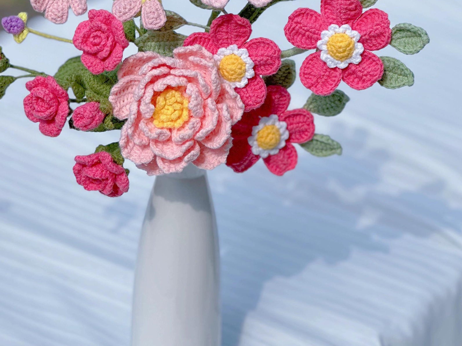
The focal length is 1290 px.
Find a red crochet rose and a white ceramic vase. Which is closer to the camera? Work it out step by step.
Red crochet rose: at (339, 43), depth ≈ 96.2 cm
White ceramic vase: at (177, 296), depth ≈ 106.3 cm
Compare the depths: 96.2 < 106.3
Closer: red crochet rose
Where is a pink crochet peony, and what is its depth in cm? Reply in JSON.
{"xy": [174, 110], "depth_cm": 95.3}
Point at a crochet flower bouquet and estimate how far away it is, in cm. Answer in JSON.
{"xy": [204, 64], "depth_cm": 95.0}
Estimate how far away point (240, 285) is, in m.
1.287
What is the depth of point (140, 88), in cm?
94.1
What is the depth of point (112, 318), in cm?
124.9
